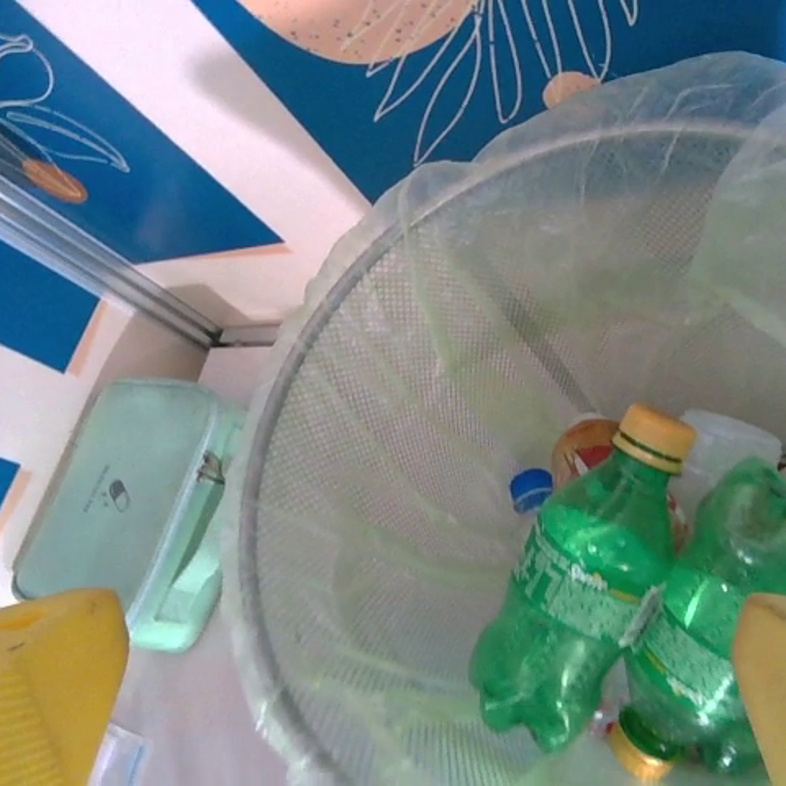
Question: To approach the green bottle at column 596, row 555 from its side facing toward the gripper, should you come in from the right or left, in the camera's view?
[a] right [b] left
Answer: b

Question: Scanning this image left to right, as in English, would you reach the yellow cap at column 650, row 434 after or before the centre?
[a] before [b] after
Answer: b

